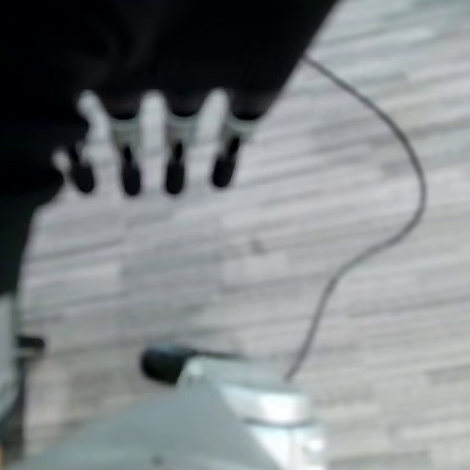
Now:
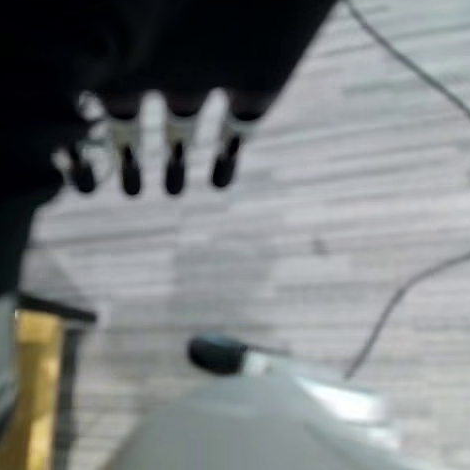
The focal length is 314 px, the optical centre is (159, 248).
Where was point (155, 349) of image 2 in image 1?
[107, 366]
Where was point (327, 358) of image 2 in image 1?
[273, 354]
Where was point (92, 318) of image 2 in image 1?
[40, 343]
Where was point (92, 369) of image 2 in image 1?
[42, 397]
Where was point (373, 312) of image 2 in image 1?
[311, 304]
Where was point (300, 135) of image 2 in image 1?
hidden
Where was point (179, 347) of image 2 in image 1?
[132, 361]
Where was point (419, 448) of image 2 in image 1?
[366, 431]
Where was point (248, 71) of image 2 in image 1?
on the gripper
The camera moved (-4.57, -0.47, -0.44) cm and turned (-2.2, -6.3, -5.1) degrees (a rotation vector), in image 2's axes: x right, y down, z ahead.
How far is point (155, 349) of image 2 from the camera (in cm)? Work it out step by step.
Match in image 1: (107, 366)
Lens distortion: small
With the camera's turn undone = (107, 366) rotated by (2.2, 6.3, 5.1) degrees = (133, 348)
Disparity in x = 133 - 155 = -22 px
Pixels from centre = 133 - 159 = -26 px
Depth = (focal length * move right - pixels from centre * move ahead) / disparity = (314 * (-4.57) - (-26) * (-0.44)) / (-22) = (-1434.98 - 11.44) / (-22) = -1446.42 / (-22) = 65.7 cm
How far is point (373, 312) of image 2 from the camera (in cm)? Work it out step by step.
Match in image 1: (311, 304)
Lens distortion: small
With the camera's turn undone = (311, 304) rotated by (2.2, 6.3, 5.1) degrees = (349, 310)
Disparity in x = 349 - 373 = -24 px
Pixels from centre = 349 - 159 = 190 px
Depth = (focal length * move right - pixels from centre * move ahead) / disparity = (314 * (-4.57) - 190 * (-0.44)) / (-24) = (-1434.98 - (-83.6)) / (-24) = -1351.38 / (-24) = 56.3 cm
